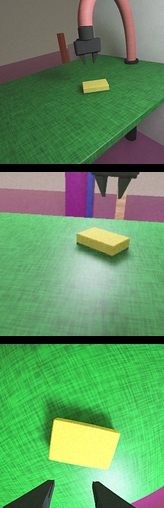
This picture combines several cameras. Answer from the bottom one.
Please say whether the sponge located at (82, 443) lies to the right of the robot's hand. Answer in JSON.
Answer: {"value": true}
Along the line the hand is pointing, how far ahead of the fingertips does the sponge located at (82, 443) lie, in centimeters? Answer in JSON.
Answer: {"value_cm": 9.4}
